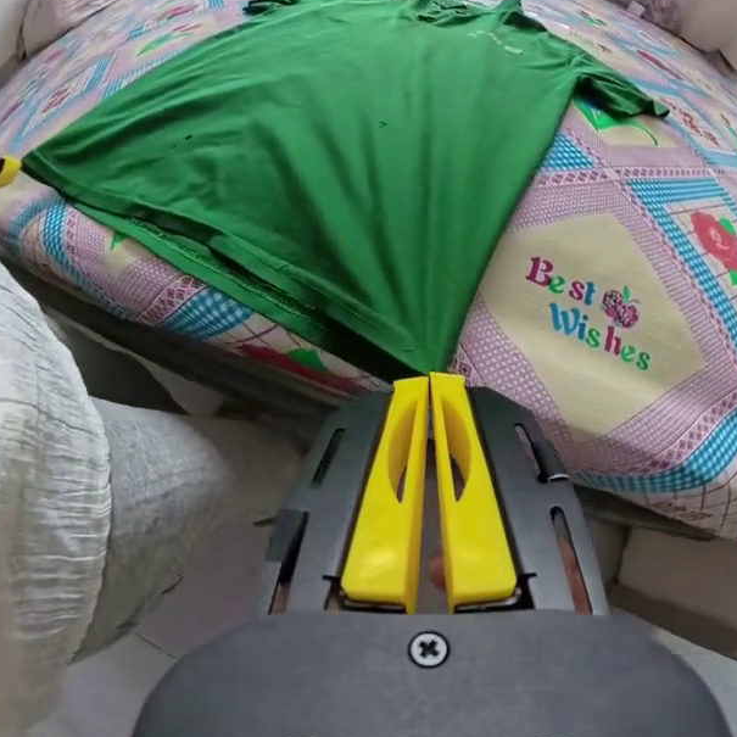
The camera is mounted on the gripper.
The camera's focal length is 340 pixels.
**Question:** Q: distance between pixel <243, 325> and pixel <506, 684>?
[A] 25.9 cm
[B] 38.5 cm
**Answer:** [A] 25.9 cm

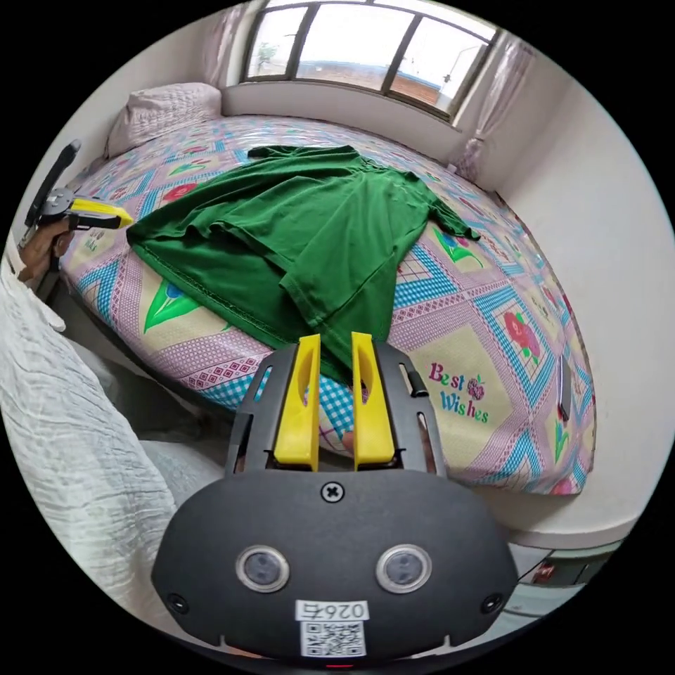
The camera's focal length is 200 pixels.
**Question:** Q: distance between pixel <279, 441> and pixel <299, 280>?
[A] 11.0 cm
[B] 21.1 cm
[C] 5.7 cm
[D] 3.0 cm
**Answer:** [B] 21.1 cm

